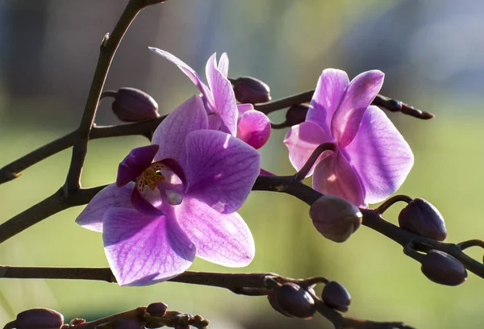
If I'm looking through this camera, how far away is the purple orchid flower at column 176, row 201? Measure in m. About 0.306m.
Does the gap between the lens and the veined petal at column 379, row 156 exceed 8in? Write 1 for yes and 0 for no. 1
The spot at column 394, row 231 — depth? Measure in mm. Close to 284mm.
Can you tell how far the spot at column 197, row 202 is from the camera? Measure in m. I'd estimate 0.311m.
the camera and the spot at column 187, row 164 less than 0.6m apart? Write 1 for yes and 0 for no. 1
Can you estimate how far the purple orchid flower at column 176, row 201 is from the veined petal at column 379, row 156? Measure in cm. Close to 8.6cm.
